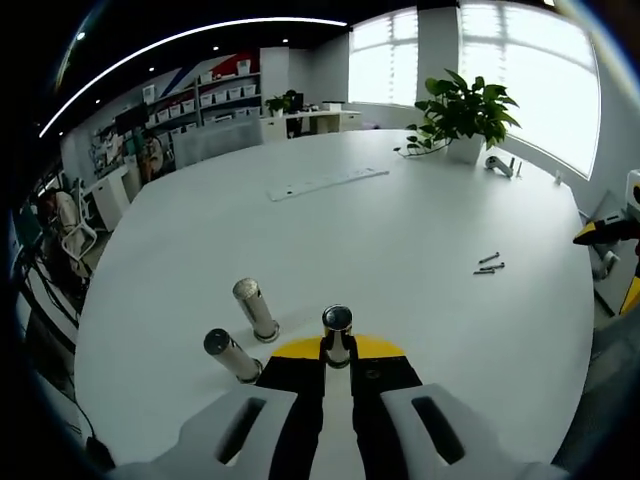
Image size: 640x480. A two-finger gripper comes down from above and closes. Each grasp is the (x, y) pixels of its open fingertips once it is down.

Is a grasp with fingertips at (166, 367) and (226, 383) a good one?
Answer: No

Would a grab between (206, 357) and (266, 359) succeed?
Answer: Yes

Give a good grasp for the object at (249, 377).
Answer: [[216, 377], [252, 339]]

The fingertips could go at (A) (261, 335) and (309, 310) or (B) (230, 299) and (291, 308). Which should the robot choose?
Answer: B

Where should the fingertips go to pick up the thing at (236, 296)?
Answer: [[233, 321], [278, 299]]

